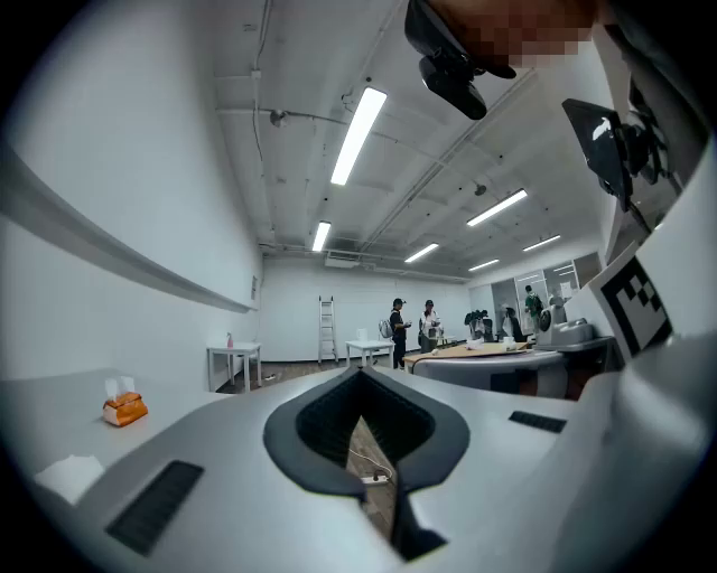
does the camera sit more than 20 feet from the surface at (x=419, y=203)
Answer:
no
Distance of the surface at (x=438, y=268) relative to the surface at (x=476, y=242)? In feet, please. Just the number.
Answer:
5.9
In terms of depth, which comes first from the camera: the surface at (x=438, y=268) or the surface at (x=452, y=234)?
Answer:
surface at (x=452, y=234)
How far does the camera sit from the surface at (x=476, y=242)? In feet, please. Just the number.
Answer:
17.7
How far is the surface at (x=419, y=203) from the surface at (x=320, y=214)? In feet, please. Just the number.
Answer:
7.2
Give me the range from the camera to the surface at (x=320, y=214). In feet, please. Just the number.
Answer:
11.3
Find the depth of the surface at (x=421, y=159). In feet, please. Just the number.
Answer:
7.4
